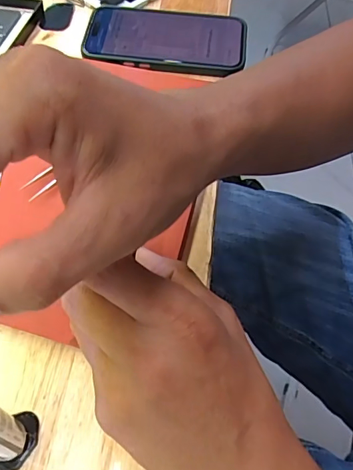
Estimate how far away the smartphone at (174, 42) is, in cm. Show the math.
Edge pixels: (85, 34), (245, 48)
Real size parallel to the image plane ≈ 15.1 cm
Size in pixels = √((245 - 85)² + (48 - 34)²) = 161 px
Focal length ≈ 440 px
Depth = focal length × real size / size in pixels = 440 × 15.1 / 161 = 41.3 cm
